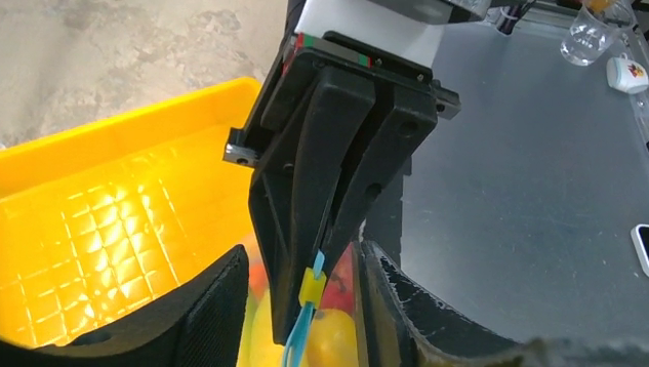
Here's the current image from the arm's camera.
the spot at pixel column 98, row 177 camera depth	532 millimetres
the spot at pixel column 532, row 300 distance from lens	515 millimetres
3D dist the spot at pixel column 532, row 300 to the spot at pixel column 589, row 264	102 millimetres
